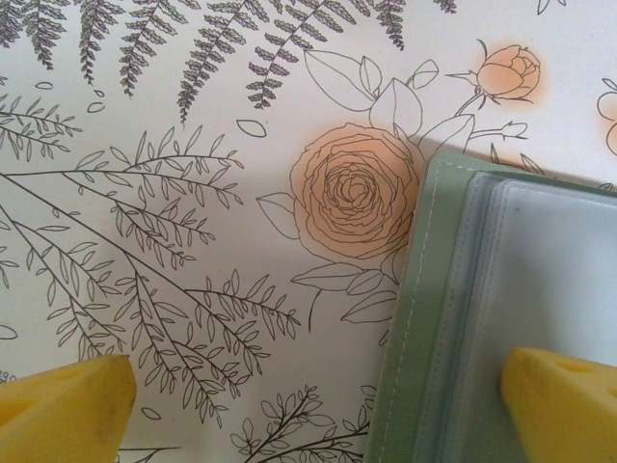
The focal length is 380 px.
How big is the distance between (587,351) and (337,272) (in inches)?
2.63

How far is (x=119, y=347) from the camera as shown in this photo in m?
0.104

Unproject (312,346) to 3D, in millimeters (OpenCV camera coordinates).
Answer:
(0, 32, 104)

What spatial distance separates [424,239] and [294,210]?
3.6 centimetres

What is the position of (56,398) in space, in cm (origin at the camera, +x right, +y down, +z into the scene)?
(-4.8, 3.1, 6.9)

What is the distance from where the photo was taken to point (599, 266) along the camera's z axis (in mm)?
94

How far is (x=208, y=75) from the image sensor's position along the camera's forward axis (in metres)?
0.110

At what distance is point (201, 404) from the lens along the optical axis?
0.336ft

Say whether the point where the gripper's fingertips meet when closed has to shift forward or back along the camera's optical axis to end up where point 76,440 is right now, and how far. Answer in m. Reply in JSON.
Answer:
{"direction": "back", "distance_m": 0.020}

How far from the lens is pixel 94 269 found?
0.346 feet

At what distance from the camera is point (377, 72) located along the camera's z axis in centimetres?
11.0

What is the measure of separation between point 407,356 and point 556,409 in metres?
0.033

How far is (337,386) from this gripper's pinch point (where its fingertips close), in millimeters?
13

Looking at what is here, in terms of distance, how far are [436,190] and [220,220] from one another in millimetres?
59

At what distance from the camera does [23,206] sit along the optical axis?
0.107 metres

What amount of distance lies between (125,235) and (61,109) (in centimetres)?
4.3

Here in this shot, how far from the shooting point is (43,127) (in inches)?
4.29

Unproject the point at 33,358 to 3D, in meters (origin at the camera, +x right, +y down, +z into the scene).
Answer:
(-0.078, 0.035, 0.103)

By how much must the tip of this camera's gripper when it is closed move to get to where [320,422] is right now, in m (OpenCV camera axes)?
(0.001, 0.018, 0.008)

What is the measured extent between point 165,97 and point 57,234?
0.164ft

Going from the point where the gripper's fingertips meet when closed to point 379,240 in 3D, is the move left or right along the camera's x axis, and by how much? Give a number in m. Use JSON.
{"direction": "right", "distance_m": 0.017}

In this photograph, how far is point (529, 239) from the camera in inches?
3.65
